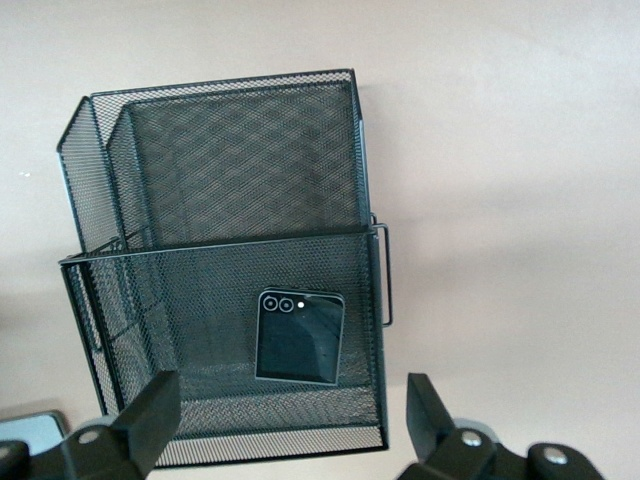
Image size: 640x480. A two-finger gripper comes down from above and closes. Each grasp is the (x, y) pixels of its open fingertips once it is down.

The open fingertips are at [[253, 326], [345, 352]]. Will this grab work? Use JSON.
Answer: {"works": true}

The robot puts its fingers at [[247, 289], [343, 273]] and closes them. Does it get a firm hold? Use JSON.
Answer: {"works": false, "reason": "off_balance"}

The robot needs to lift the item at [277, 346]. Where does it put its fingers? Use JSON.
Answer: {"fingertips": [[251, 320], [349, 326]]}

